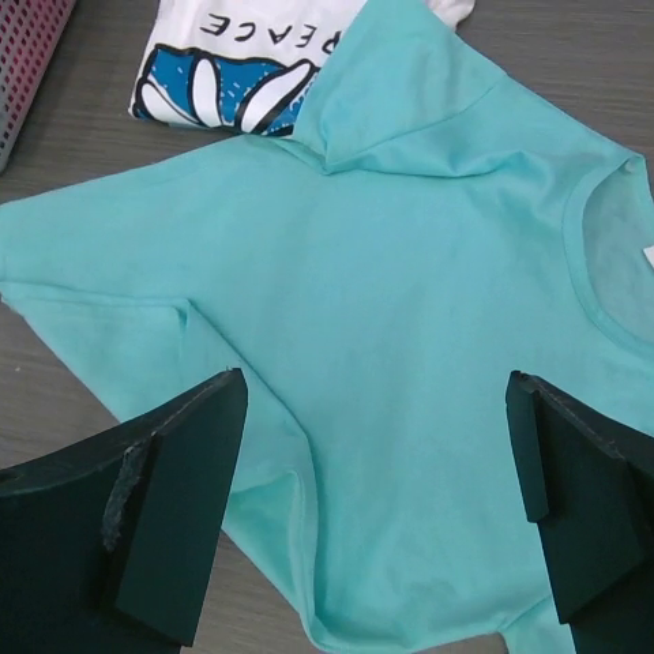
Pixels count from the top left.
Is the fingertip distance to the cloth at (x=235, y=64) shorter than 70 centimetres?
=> yep
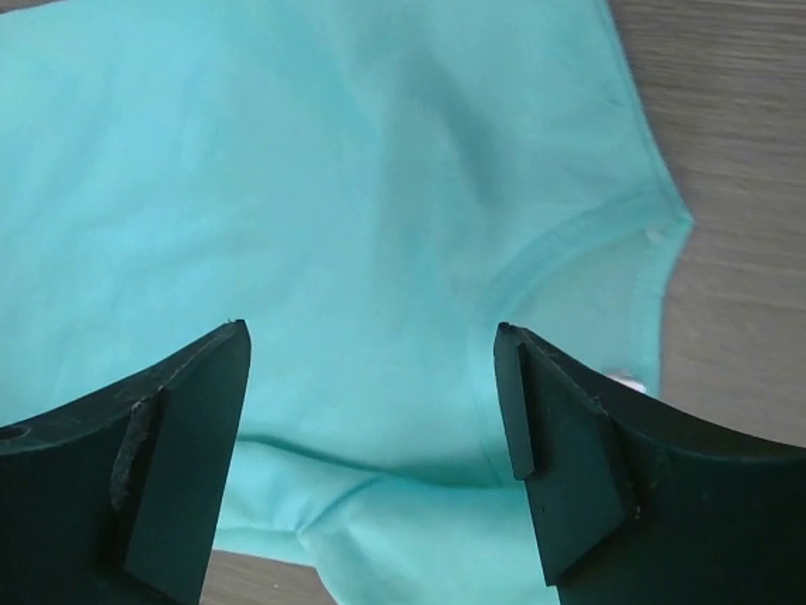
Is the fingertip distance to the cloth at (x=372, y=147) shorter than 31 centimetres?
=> yep
